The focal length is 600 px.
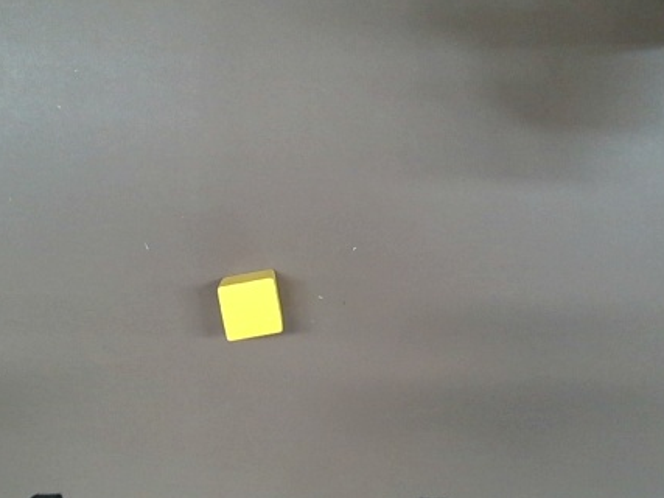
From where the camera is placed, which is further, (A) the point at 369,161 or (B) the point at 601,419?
(B) the point at 601,419

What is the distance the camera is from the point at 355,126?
0.548 meters

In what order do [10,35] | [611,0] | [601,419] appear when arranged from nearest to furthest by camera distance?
1. [10,35]
2. [611,0]
3. [601,419]

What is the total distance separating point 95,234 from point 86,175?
5.4 cm

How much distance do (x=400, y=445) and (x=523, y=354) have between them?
0.492 ft

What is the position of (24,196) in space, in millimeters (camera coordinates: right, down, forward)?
(-280, -48, 531)

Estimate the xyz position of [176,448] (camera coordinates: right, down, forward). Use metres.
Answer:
(-0.155, 0.199, 0.576)

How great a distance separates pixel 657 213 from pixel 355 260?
28.3 centimetres

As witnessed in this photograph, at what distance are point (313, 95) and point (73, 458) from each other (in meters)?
0.419

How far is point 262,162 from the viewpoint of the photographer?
54.5cm

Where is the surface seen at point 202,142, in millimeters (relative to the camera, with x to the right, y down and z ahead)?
(-116, -94, 538)

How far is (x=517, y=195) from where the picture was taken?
22.39 inches

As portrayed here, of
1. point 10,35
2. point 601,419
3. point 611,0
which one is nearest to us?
point 10,35

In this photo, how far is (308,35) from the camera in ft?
1.751

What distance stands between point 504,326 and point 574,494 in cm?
19.9

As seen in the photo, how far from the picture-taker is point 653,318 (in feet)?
1.958

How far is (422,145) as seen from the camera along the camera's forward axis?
55.5cm

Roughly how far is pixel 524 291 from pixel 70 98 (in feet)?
1.478

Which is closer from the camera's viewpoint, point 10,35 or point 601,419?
point 10,35

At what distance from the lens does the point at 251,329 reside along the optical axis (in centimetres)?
51.7

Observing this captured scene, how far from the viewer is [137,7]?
0.518 metres

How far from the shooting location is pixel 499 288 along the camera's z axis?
1.903 ft
